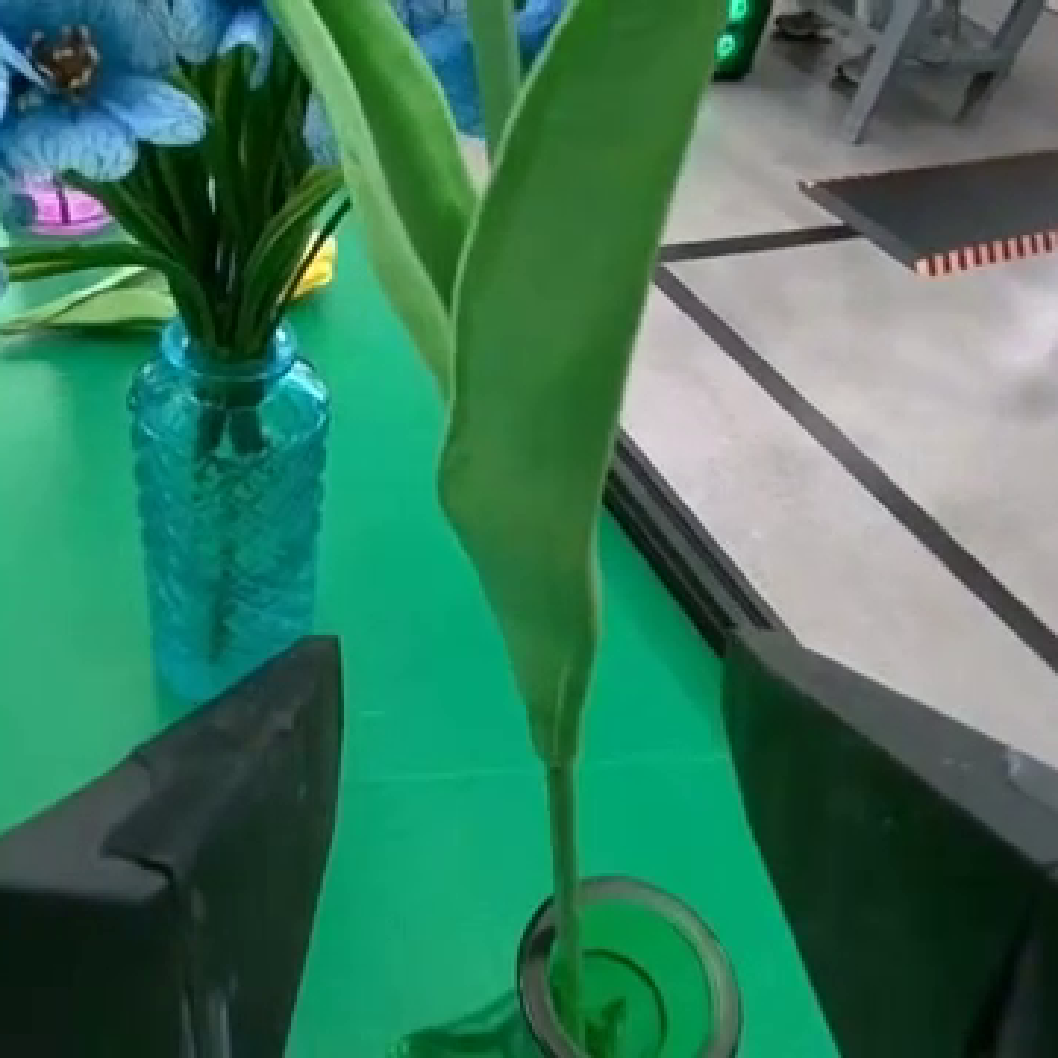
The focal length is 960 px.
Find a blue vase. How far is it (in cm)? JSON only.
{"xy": [227, 412], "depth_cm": 25.8}
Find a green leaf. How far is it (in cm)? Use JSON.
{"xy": [571, 216], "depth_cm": 7.8}
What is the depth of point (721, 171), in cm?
267.6
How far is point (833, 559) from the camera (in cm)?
165.2
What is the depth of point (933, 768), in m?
0.071
